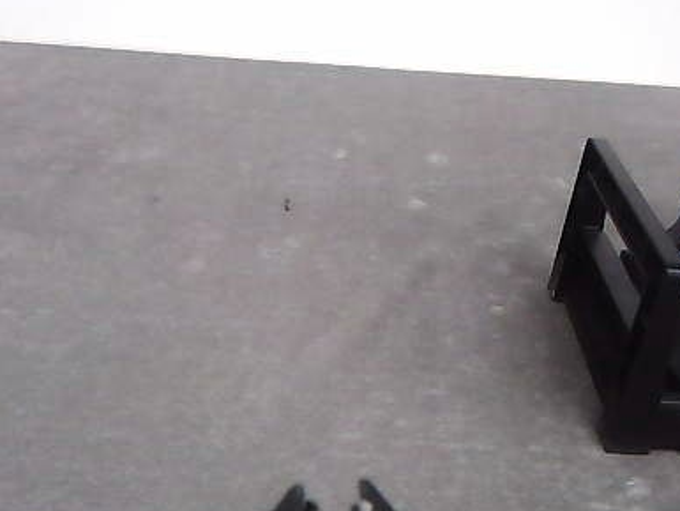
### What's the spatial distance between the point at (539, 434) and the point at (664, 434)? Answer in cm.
4.6

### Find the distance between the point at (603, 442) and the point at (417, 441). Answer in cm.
7.2

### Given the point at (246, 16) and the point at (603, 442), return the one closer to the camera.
point at (603, 442)

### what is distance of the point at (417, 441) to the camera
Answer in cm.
30.0

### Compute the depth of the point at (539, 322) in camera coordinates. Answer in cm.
37.9

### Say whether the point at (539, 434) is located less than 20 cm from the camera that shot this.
no

